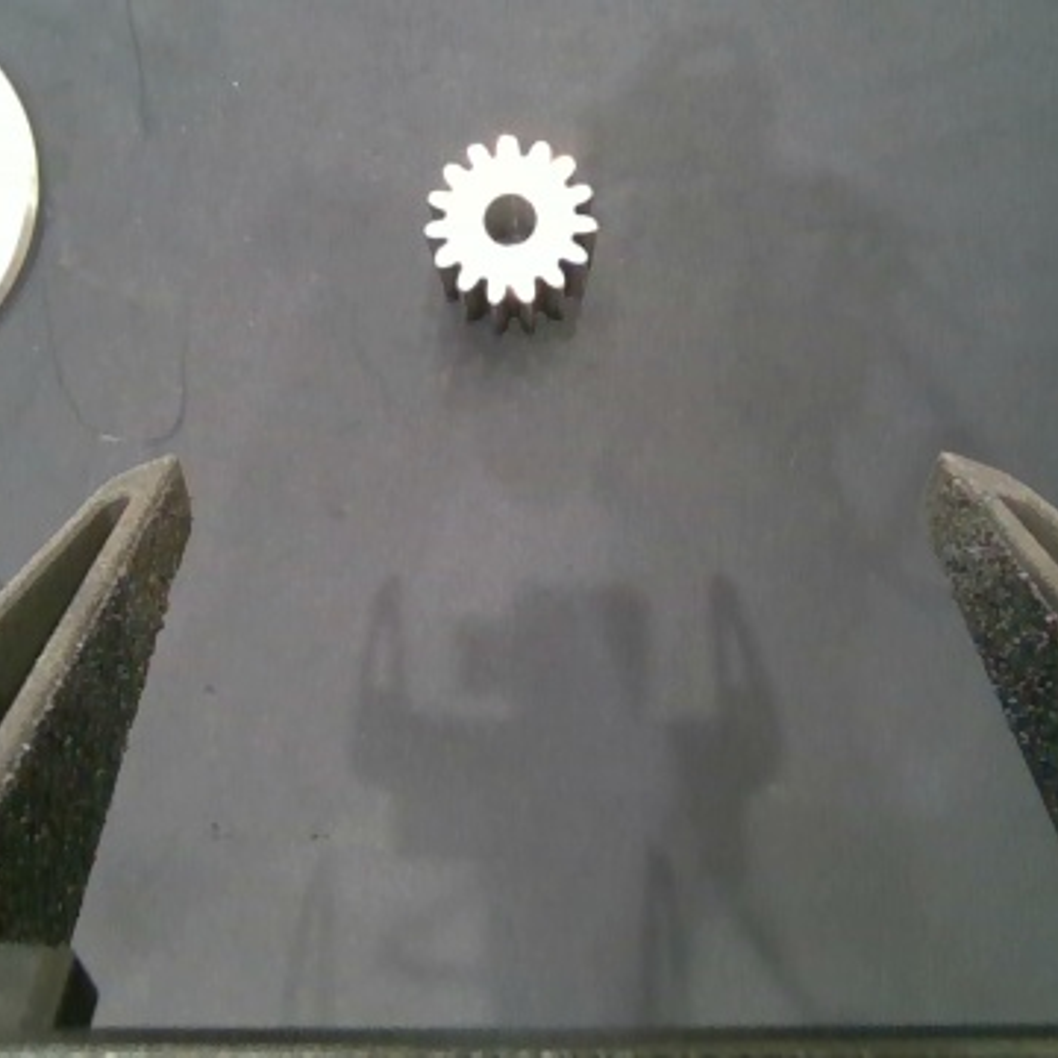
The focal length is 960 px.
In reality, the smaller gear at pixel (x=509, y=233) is 4.9 cm wide.
